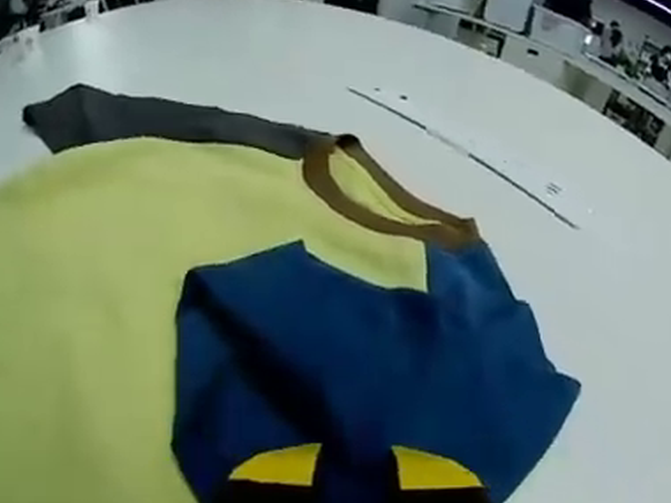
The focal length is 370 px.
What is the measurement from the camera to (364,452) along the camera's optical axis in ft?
0.382

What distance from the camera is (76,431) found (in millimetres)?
112

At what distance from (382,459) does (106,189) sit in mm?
235

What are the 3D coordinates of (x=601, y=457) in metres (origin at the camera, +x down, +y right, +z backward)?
(0.101, 0.132, -0.129)

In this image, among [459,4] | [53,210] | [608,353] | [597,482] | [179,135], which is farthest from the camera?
[459,4]

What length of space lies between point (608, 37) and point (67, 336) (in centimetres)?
658.5

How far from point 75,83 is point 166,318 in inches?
19.05

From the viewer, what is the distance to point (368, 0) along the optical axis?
2.142 meters

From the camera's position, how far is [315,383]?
13.3 centimetres

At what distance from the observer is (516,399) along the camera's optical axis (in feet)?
0.472

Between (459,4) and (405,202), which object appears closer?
(405,202)

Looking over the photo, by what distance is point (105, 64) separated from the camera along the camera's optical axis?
472 millimetres

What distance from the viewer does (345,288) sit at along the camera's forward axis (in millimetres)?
171

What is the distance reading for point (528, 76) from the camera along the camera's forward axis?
704 millimetres

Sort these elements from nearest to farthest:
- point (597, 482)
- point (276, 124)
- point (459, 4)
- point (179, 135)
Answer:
point (597, 482)
point (179, 135)
point (276, 124)
point (459, 4)

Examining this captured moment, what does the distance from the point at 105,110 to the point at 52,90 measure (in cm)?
21.1

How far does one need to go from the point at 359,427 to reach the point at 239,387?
4.9 cm

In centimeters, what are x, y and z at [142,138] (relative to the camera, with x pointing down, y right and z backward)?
(-9.2, -15.3, -25.9)

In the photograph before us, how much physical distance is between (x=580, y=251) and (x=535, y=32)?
210.3cm

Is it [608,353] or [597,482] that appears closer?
[597,482]

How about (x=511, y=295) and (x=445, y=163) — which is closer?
(x=511, y=295)

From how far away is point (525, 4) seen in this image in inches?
62.83

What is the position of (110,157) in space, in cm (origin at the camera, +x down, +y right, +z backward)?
(-7.4, -17.3, -24.4)
